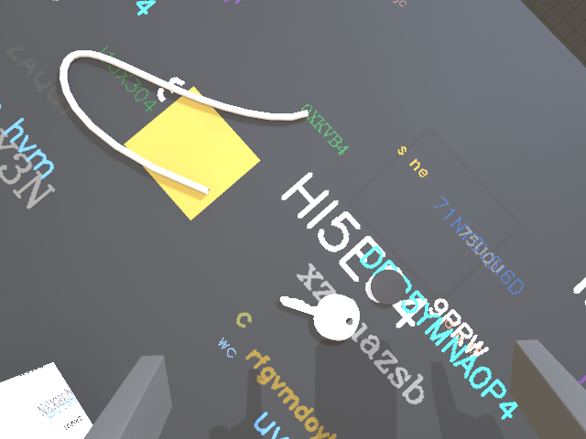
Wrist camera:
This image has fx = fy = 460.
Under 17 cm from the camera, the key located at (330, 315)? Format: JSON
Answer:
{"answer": false}
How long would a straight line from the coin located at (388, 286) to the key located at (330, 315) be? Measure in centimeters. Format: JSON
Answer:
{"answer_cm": 4}
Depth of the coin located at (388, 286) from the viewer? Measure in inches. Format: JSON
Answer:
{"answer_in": 10}
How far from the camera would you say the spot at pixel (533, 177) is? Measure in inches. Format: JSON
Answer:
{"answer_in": 10}
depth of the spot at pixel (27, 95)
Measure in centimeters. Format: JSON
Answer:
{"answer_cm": 28}
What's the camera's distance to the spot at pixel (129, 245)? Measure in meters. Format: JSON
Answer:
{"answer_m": 0.27}
